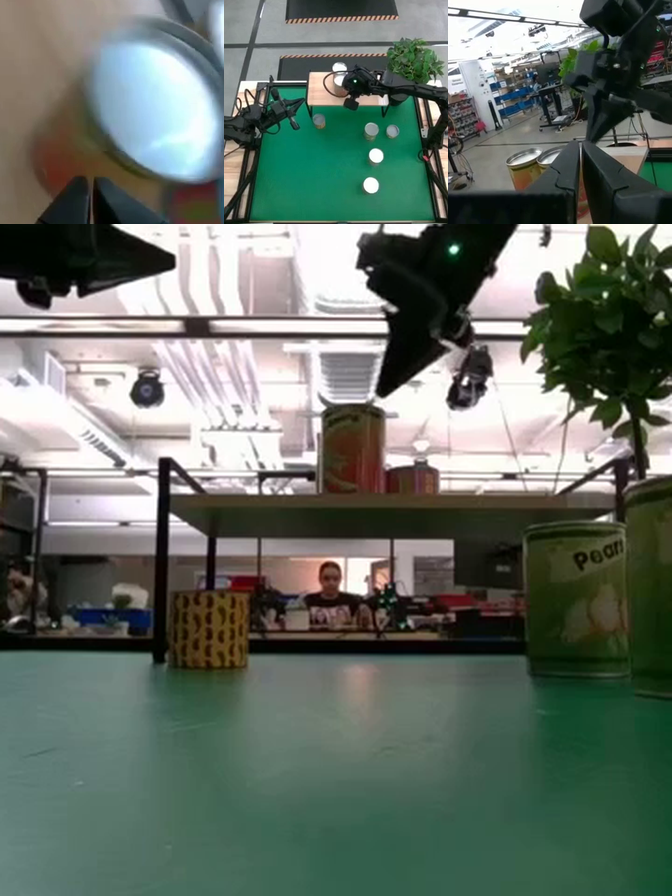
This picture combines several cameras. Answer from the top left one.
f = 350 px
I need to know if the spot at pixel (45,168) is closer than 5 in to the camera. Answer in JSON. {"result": false}
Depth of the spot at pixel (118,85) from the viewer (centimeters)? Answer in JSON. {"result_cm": 13.9}
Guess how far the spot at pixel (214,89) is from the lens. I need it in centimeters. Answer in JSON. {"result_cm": 16.0}
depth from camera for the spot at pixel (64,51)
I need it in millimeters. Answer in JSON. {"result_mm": 247}
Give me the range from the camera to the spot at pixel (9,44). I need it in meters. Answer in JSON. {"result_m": 0.230}
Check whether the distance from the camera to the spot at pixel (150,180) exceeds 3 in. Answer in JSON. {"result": true}
